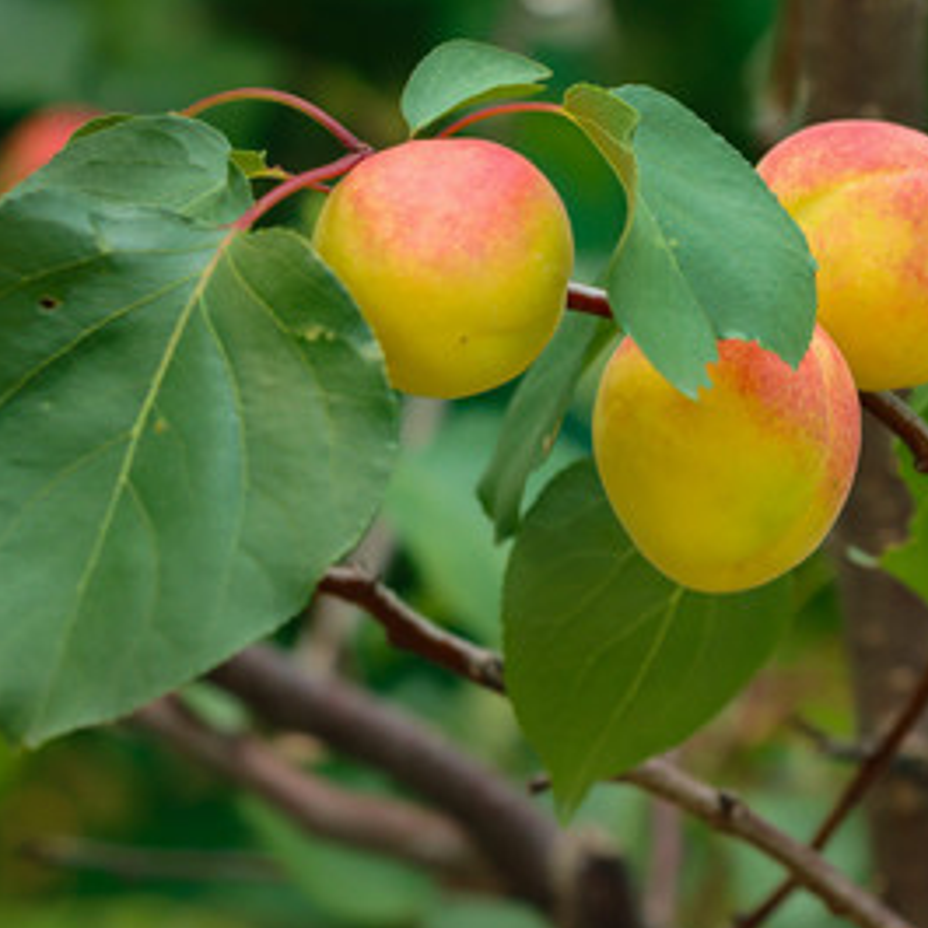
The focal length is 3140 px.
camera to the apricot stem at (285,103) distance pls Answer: 527 mm from the camera.
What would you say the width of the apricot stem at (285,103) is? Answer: 2 mm
